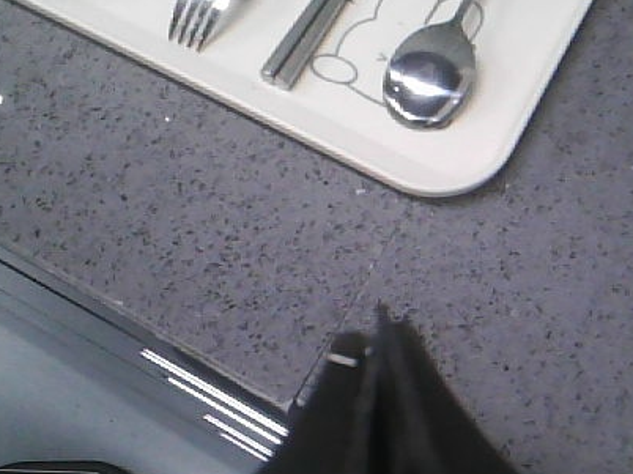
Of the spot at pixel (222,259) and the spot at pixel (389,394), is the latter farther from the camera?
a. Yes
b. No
b
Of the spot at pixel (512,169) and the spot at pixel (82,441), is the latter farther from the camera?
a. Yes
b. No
a
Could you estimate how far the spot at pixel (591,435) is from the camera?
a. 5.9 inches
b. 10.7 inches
b
